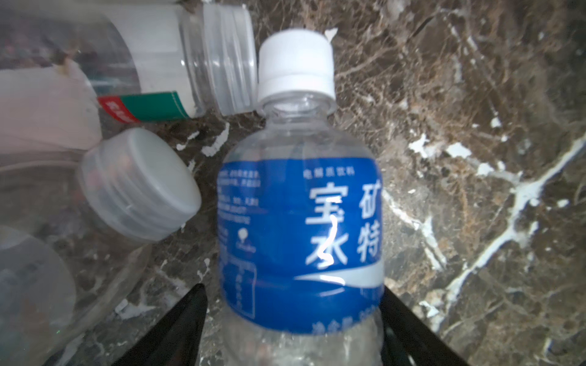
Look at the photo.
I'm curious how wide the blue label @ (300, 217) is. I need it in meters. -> 0.051
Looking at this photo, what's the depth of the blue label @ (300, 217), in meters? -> 0.055
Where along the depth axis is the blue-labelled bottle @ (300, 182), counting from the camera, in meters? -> 0.056
